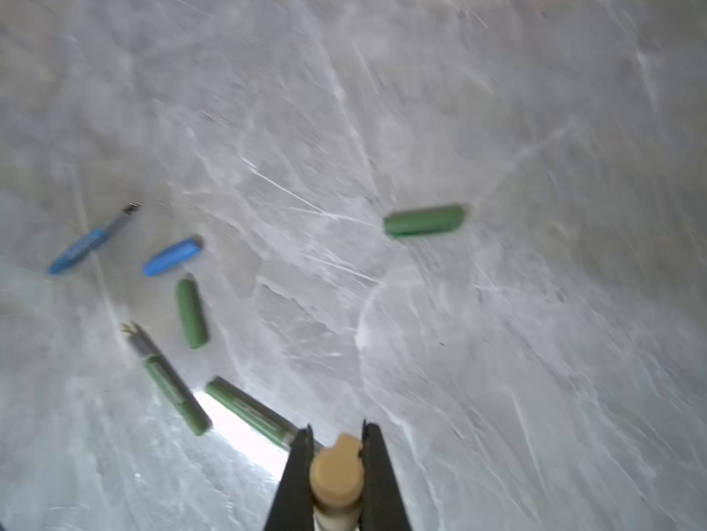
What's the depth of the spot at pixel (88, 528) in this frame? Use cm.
28.1 cm
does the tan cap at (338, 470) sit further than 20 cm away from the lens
No
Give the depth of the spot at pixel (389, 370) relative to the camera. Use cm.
24.8 cm
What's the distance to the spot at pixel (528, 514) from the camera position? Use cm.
22.2 cm
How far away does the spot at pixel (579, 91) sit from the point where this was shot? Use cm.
24.8 cm
